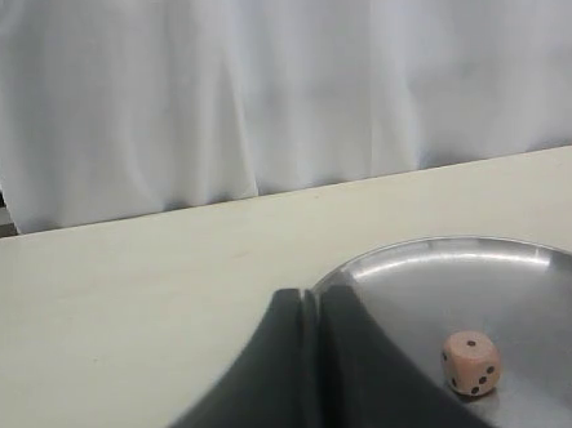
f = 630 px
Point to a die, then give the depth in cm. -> [470, 364], 37.4 centimeters
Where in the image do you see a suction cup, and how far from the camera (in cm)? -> Not in frame.
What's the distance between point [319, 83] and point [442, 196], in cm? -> About 17.4 centimeters.
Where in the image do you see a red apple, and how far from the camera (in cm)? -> Not in frame.
